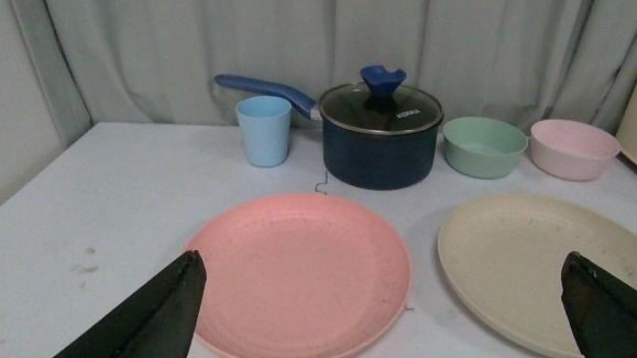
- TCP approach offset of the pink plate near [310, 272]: 26 cm
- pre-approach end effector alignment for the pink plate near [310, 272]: left 3 cm and down 25 cm
